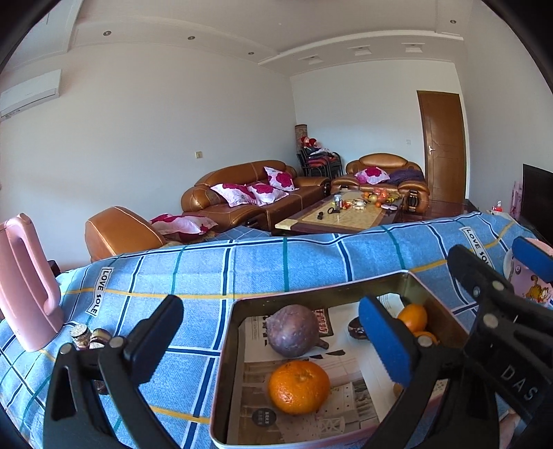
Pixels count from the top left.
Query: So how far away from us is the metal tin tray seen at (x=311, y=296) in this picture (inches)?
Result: 8.3
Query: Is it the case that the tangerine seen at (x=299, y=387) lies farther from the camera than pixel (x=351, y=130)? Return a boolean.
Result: false
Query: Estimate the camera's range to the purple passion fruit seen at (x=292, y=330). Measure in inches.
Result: 6.4
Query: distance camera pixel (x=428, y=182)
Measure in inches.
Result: 119.5
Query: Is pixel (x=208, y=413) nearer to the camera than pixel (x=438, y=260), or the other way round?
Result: pixel (x=208, y=413)
